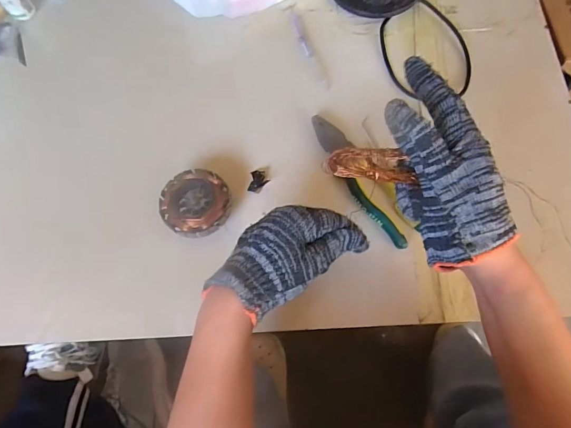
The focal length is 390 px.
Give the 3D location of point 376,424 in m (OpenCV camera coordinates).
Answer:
(0.177, 0.409, 0.738)

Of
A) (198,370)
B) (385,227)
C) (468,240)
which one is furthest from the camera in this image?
(385,227)

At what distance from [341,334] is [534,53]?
606mm

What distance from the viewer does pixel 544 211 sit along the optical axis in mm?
417

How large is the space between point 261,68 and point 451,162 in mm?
348

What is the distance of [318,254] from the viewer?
324mm

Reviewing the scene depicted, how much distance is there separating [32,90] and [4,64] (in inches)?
2.53

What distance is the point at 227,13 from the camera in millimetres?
536

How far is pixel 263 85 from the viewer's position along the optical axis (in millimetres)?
518

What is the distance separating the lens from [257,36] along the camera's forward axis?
54.3 centimetres

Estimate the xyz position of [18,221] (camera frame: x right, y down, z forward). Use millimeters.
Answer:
(-304, 8, 471)

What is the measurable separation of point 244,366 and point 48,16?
574 millimetres

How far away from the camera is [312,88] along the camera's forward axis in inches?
20.04

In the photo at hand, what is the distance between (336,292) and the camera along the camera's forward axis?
432 mm

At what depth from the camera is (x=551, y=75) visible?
496 millimetres

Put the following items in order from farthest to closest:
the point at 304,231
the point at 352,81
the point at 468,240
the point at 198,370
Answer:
the point at 352,81, the point at 304,231, the point at 198,370, the point at 468,240

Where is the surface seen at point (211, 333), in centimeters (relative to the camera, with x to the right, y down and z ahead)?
(-5.3, 8.8, 29.1)

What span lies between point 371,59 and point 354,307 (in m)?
0.33

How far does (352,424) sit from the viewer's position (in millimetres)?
750

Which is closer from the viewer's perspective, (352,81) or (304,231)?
(304,231)

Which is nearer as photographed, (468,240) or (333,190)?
(468,240)

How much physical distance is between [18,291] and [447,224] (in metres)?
0.45

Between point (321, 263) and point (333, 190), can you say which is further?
point (333, 190)
